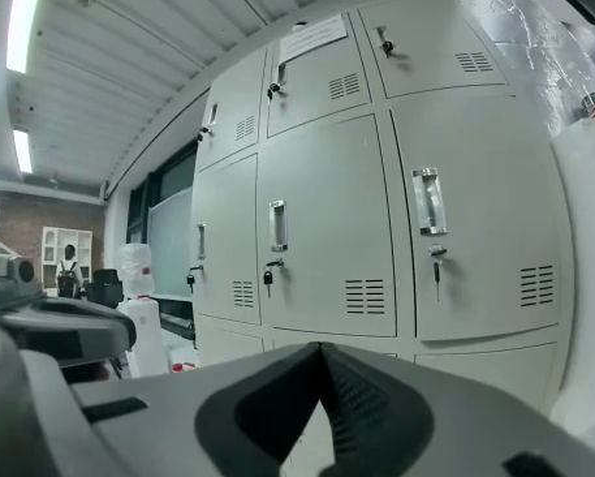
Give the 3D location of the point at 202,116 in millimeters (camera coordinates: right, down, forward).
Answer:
(-1039, -1302, 1863)

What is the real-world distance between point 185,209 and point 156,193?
1225 millimetres

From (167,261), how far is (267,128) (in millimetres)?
2487

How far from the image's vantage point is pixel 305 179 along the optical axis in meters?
0.400

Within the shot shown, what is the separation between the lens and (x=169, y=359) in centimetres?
145.9

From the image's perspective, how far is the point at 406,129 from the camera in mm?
300

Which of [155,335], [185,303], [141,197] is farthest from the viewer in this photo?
[141,197]

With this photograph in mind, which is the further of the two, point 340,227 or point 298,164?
point 298,164

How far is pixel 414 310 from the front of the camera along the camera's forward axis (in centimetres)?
27.3

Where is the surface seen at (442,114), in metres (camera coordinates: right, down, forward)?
(0.253, -0.231, 0.267)

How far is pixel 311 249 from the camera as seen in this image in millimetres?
377

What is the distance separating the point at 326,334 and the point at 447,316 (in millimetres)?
217

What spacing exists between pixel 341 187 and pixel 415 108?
211mm

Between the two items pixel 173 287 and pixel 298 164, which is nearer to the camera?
pixel 298 164

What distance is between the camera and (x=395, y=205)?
0.304 m

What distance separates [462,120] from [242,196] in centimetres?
49.9

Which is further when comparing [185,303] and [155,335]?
[185,303]

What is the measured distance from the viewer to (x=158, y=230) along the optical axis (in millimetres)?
2529

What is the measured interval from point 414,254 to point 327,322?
0.200 metres

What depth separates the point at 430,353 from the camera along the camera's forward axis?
24.9 cm

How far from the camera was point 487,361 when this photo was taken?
19.6 centimetres

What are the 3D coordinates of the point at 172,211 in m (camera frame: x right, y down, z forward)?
(-1.594, -0.347, 2.324)

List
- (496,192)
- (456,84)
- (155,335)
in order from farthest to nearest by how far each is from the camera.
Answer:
(155,335) → (456,84) → (496,192)
